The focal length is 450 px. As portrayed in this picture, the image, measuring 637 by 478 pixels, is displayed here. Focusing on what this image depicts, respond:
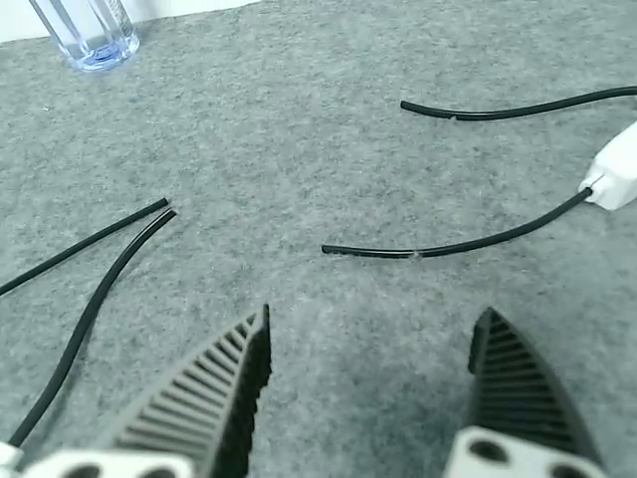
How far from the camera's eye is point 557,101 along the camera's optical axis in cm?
26.2

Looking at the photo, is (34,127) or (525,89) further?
(34,127)

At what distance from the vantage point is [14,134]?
33.7cm

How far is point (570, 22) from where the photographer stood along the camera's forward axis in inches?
12.33

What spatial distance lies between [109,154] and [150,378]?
0.170 meters

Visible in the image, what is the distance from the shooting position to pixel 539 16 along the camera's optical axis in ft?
1.061

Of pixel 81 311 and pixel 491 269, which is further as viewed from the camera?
pixel 81 311

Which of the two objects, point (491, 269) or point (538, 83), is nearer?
point (491, 269)

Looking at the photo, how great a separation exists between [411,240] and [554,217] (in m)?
0.067

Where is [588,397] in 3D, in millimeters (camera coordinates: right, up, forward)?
(102, -59, 168)

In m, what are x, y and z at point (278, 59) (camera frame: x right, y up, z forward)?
(-0.029, 0.138, 0.344)

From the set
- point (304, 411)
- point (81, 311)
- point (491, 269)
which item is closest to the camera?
point (304, 411)

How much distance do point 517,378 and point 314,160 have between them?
0.648 feet

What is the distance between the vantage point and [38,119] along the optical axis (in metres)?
0.344

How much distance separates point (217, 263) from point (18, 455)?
115 millimetres

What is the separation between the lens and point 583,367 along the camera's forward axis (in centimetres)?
17.4

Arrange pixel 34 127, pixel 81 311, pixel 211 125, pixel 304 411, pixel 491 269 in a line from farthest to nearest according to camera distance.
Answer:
pixel 34 127
pixel 211 125
pixel 81 311
pixel 491 269
pixel 304 411

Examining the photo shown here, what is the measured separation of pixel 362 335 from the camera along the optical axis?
0.197m

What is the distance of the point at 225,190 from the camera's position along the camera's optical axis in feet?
0.870

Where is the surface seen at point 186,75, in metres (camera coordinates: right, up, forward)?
(-0.101, 0.128, 0.350)

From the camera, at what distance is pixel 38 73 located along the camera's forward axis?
39.0 cm

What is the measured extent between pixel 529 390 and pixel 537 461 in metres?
0.020

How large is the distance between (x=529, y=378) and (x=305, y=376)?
0.372 ft
